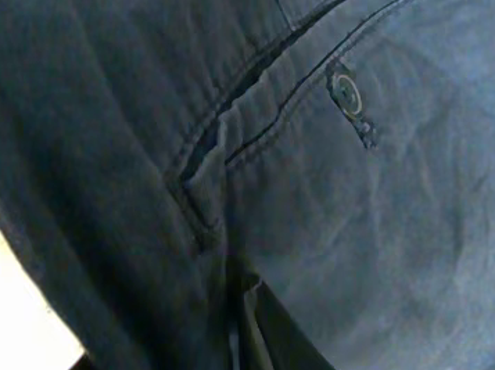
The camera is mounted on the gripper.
Question: What left/right and up/down correction puts the navy cloth at (309, 89) dead ahead of the jaws?
Answer: 4.2 centimetres right; 2.1 centimetres up

Question: By how much should the gripper move forward to bring its tips level with the navy cloth at (309, 89)?
Answer: about 9.2 centimetres

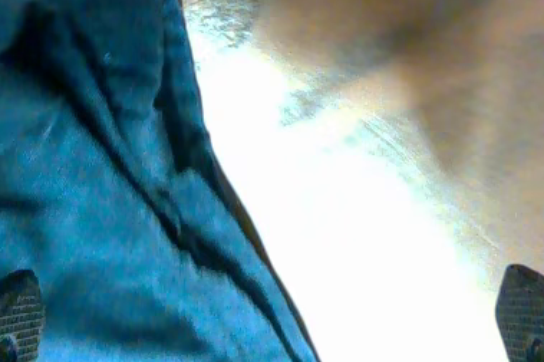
Question: What left/right and up/down correction puts the navy cloth at (13, 157) dead ahead of the jaws?
Answer: 5.6 centimetres left; 2.4 centimetres up

Question: By how much should the gripper move forward to bring its tips level with the navy cloth at (13, 157)?
Answer: about 1.9 centimetres

